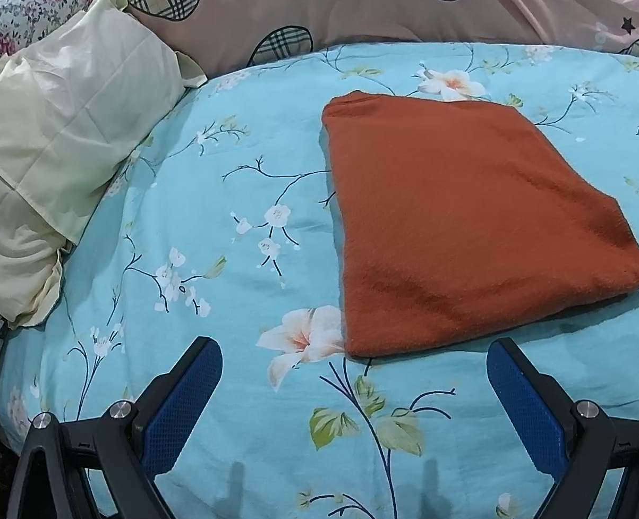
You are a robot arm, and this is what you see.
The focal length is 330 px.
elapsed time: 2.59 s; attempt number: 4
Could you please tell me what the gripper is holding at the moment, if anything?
Nothing; the jaws are open and empty.
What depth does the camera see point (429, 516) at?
13.9 centimetres.
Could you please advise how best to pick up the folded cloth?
Pinch the folded layers together at one edge and lift slowly so the cloth stays folded.
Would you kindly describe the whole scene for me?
A folded rust-orange cloth lies on a light blue sheet printed with pale flowers and thin branches. Crumpled cream fabric is at the left, and pinkish-beige patterned fabric runs along the top. Two black gripper jaws with blue inner pads reach in from the bottom corners.
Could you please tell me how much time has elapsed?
The elapsed time is 2.59 s.
